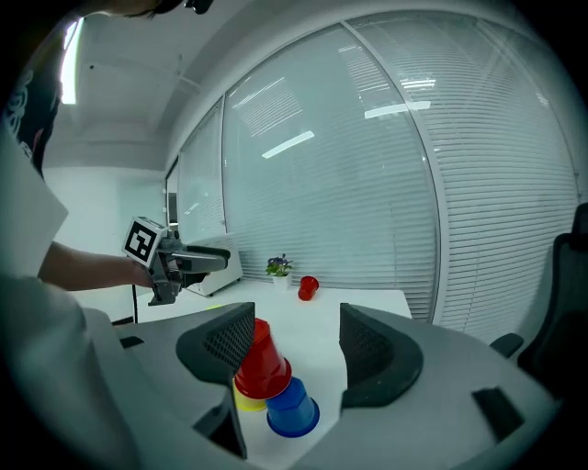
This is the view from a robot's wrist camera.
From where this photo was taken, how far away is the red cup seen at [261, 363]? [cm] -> It's about 11.9 cm away.
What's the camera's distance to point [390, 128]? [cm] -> 37.7 cm.
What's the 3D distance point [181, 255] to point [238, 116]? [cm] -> Looks like 107.3 cm.
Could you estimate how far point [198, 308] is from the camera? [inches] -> 17.6 in.
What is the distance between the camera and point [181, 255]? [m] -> The depth is 0.195 m.
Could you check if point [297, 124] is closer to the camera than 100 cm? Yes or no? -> yes
